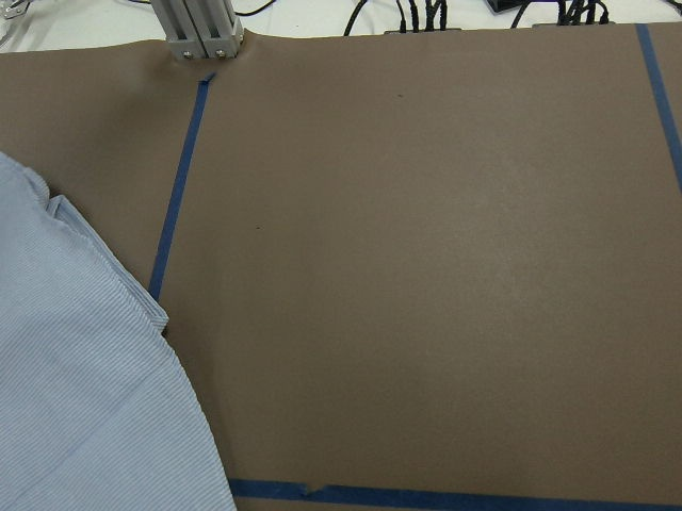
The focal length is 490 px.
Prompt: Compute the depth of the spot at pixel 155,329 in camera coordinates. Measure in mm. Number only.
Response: 356

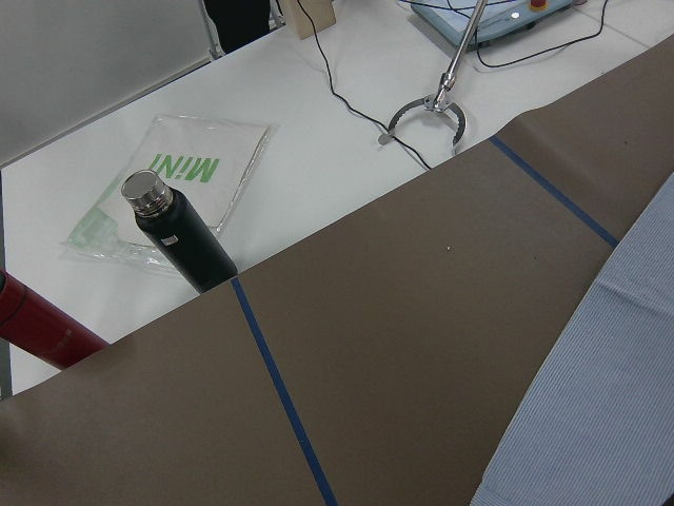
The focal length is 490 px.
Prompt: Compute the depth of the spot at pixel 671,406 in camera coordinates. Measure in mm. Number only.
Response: 442

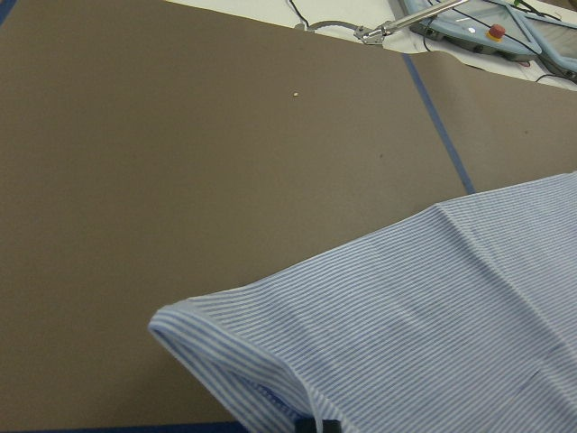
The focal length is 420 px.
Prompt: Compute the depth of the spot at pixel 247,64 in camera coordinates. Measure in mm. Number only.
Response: 398

